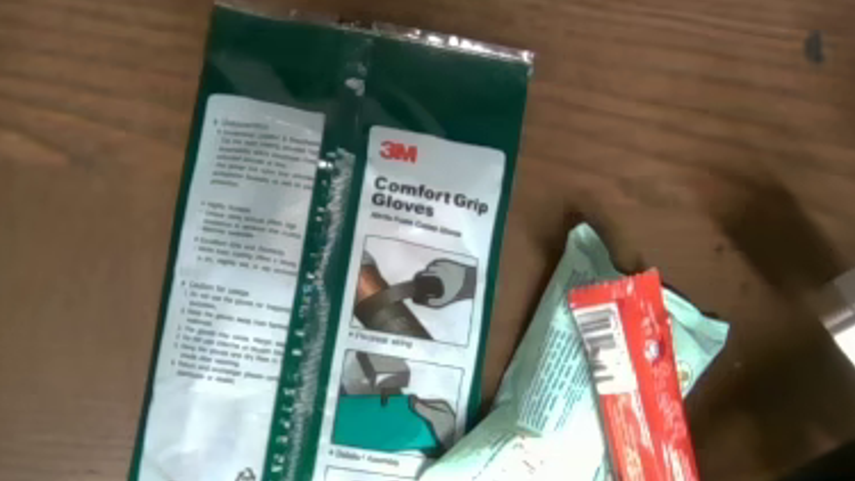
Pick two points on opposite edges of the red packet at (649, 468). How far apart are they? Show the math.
True span ~ 3.0 cm
Edges: (616, 476), (694, 458)
Apparent span = sqrt((694 - 616)**2 + (476 - 458)**2) = 80 px
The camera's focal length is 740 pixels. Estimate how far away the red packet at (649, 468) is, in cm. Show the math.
Distance from the camera = focal length * true span / apparent span = 740 * 3.0 / 80 = 27.8 cm
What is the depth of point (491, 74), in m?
0.317
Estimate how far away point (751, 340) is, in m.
0.327
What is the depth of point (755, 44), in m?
0.338
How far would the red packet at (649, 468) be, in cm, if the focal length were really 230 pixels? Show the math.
Distance from the camera = focal length * true span / apparent span = 230 * 3.0 / 80 = 8.6 cm
